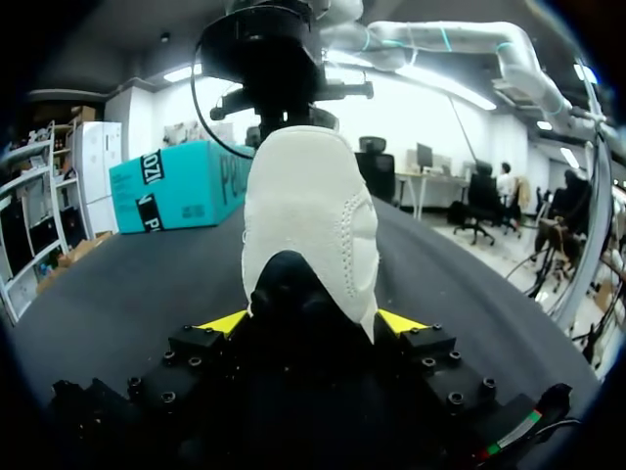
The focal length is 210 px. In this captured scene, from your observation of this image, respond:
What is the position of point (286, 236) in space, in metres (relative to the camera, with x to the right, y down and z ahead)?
(-0.012, -0.002, 0.087)

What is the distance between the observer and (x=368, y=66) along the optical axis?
2.248 m

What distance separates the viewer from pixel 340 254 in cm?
8.5

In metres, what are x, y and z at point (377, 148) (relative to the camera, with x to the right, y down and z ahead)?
(0.604, -0.874, 1.763)

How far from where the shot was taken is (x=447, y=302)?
147 millimetres

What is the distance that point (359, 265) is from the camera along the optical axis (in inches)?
3.48

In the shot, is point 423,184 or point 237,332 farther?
point 423,184

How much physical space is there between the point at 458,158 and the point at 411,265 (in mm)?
4085

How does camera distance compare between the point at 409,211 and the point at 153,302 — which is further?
the point at 409,211

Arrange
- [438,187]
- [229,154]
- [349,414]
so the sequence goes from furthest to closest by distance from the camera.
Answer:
[438,187]
[229,154]
[349,414]

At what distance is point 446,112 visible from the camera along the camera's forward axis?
8.669ft

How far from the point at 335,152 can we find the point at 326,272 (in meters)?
0.054

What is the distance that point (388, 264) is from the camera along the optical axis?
0.213 metres

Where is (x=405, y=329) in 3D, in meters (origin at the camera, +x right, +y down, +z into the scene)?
(0.041, 0.040, 0.080)

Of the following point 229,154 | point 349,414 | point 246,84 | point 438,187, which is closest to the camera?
point 349,414

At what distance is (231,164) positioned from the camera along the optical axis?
41.9 centimetres

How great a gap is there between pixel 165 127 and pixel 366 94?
12.598ft

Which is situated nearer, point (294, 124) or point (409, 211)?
point (294, 124)

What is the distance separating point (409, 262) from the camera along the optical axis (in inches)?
8.51

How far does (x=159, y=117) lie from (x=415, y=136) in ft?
14.329

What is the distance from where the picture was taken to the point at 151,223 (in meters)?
0.326

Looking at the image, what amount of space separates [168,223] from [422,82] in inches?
160.04

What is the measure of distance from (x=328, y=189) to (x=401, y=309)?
11.5 centimetres
